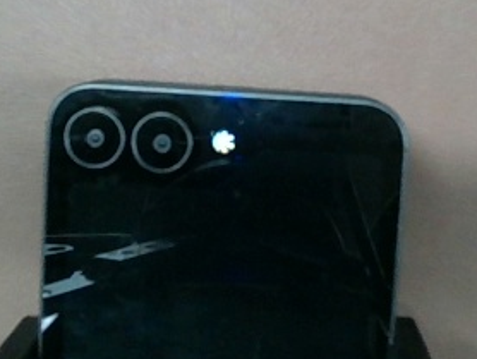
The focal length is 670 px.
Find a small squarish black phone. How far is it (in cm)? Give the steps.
Position in the image: (222, 220)
Endpoints: (43, 277), (393, 297)
Apparent size = √((393 - 43)² + (297 - 277)²) = 351 px
Real size ≈ 7.2 cm
Distance = focal length · real size / apparent size = 670 · 7.2 / 351 = 13.7 cm
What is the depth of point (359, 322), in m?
0.138
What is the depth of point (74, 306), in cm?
13.6
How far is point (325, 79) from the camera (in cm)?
16.7
